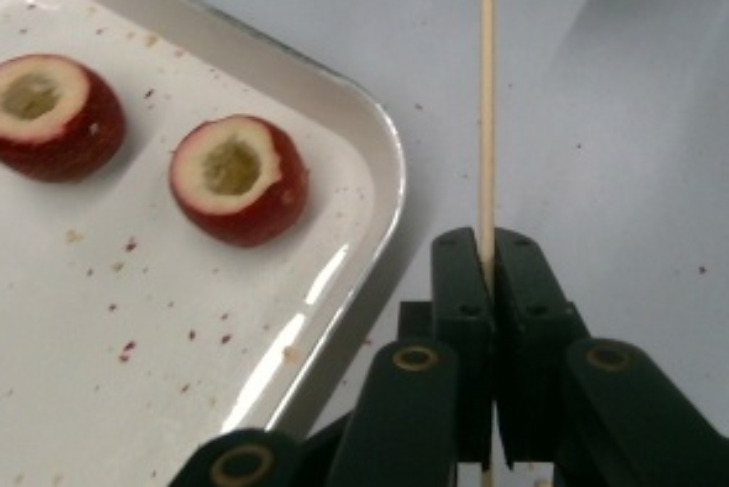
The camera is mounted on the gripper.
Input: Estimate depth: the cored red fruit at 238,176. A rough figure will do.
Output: 13 centimetres.
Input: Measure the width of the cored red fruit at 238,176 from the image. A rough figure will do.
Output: 3 centimetres.
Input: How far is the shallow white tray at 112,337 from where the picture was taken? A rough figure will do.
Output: 13 centimetres.
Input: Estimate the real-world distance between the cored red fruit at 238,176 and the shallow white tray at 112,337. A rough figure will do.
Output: 5 centimetres.
